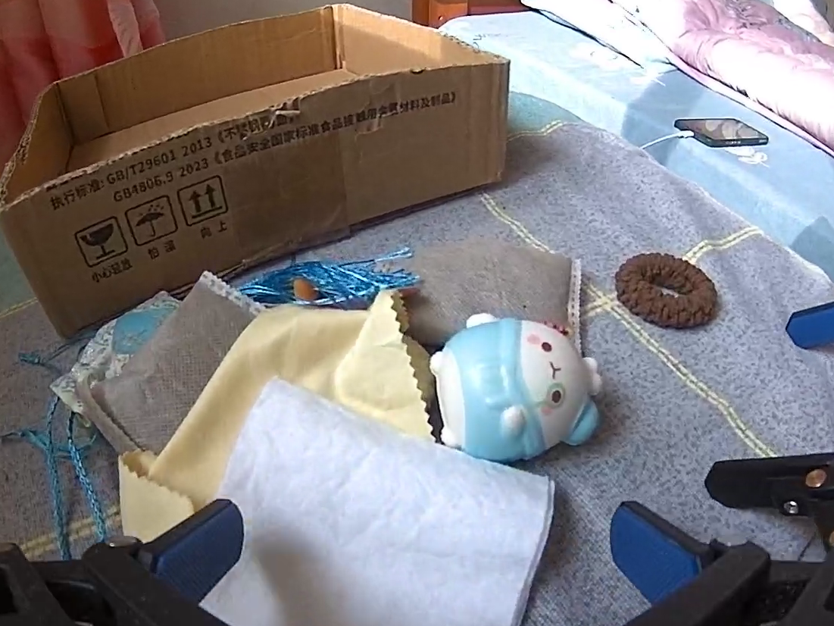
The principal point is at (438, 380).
**Question:** Determine the 3D coordinates of the blue-white plush toy in the camera frame, defined as x right, y down, z forward, and express them in cm.
**Answer:** (2.6, 0.4, 16.1)

**Question:** Determine the 3D coordinates of the brown scrunchie in the camera frame, defined as x right, y down, z forward, and express them in cm.
**Answer:** (10.2, -4.2, 24.7)

